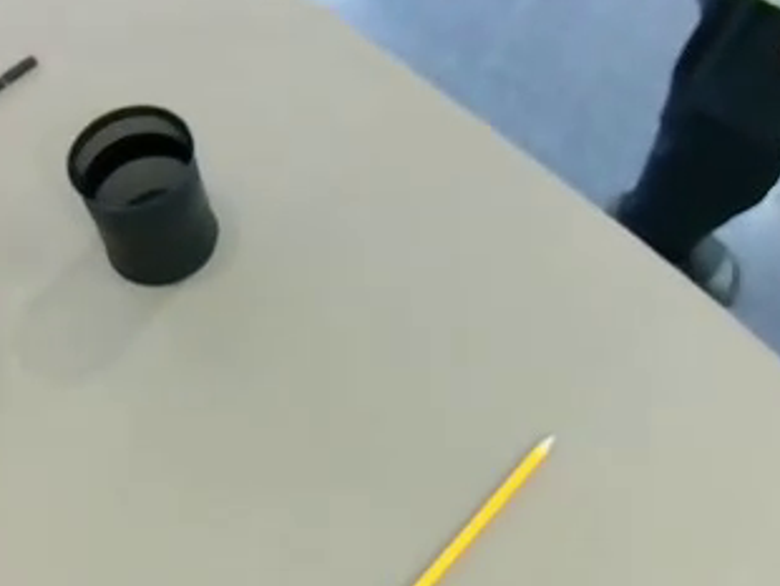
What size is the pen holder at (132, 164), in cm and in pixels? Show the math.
Actual span ~ 12.2 cm
Edge pixels: (110, 115), (188, 276)
Span in the image = sqrt((188 - 110)**2 + (276 - 115)**2) = 179 px
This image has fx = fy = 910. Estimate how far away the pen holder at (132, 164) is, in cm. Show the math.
Distance = focal length * actual span / span in the image = 910 * 12.2 / 179 = 62.0 cm
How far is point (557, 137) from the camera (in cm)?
181.6
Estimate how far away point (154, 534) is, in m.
0.557
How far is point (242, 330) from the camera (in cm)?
60.9
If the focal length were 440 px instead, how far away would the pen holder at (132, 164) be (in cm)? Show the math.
Distance = focal length * actual span / span in the image = 440 * 12.2 / 179 = 30.0 cm
